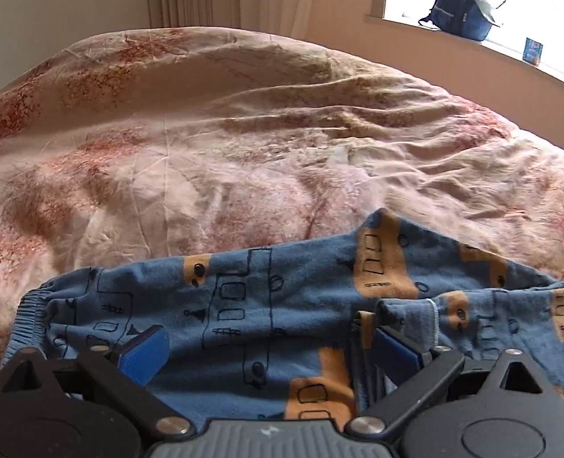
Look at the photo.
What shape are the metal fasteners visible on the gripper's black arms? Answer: The metal fasteners are round.
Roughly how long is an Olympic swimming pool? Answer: 50 metres
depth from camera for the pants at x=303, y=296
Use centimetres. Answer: 19.1
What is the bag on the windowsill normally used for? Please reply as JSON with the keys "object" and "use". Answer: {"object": "bag", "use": "carrying and storing personal belongings"}
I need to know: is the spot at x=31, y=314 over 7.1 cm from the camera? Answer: yep
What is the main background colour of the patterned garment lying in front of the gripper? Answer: Blue
